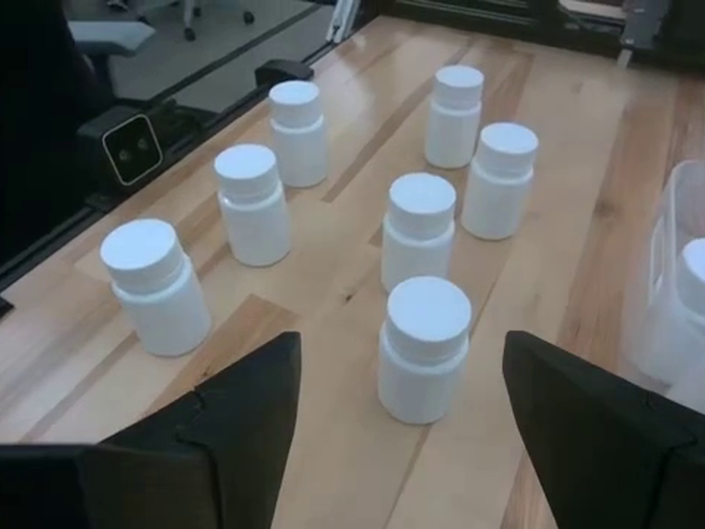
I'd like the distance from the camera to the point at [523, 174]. 29.5 centimetres.
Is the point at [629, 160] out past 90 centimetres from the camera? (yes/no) No.
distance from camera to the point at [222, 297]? 29.8 centimetres.
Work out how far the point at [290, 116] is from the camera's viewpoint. 33.3 centimetres.
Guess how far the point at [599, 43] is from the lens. 53.5 centimetres.
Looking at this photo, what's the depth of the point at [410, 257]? 26.6 centimetres.
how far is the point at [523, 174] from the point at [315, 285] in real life 14.7 centimetres.
